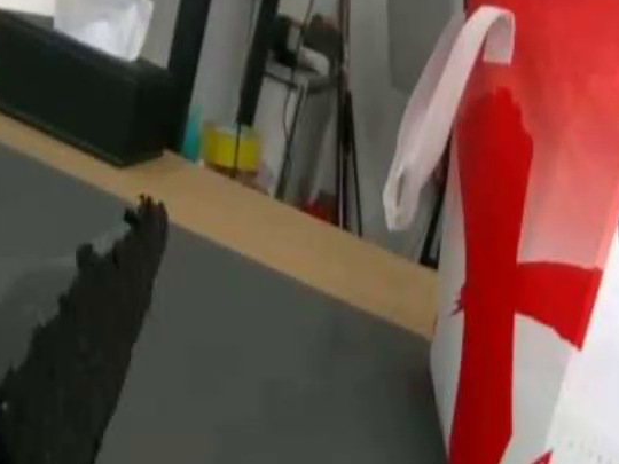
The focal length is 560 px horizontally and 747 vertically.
Compute the depth of pixel (195,104) in camera coordinates. About 46.9 in from the camera.
Is pixel (175,312) less than 40 in out from the lens? yep
Which is closer to where the photo was taken from, pixel (292,122) or pixel (350,422)? Pixel (350,422), by the look of it.
Which has the larger distance to the camera, pixel (61,65) or pixel (510,390)? Pixel (61,65) lies farther out.
Give me the direct distance from pixel (510,390) to pixel (175,312). About 11.7 in, straight-line.
